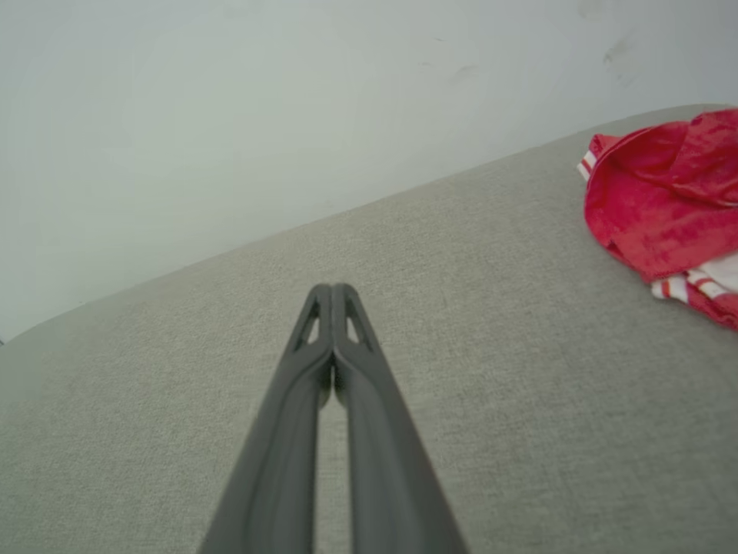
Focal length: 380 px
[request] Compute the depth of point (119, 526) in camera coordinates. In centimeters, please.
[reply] The camera is separated from point (119, 526) by 21.1 centimeters.
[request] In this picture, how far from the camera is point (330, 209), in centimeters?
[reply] Measured from the camera, point (330, 209) is 67.9 centimeters away.
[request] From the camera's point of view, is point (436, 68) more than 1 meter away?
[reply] No
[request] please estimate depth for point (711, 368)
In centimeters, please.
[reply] Relative to the camera, point (711, 368) sits at a depth of 18.2 centimeters.
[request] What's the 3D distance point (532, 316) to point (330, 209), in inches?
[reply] Going straight from point (532, 316) to point (330, 209) covers 19.6 inches.
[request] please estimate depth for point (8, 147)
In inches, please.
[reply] Point (8, 147) lies at roughly 23.9 inches from the camera.
